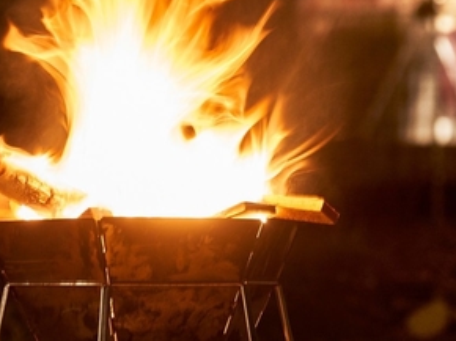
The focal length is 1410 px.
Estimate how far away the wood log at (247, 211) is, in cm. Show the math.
Endpoints: (222, 211), (277, 212)
Physical size ≈ 15.4 cm
Apparent size = √((277 − 222)² + (212 − 211)²) = 55 px
Depth = focal length × physical size / apparent size = 1410 × 15.4 / 55 = 394.8 cm
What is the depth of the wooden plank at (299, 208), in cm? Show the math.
Endpoints: (268, 203), (337, 211)
Physical size ≈ 20.5 cm
Apparent size = √((337 − 268)² + (211 − 203)²) = 69 px
Depth = focal length × physical size / apparent size = 1410 × 20.5 / 69 = 418.9 cm
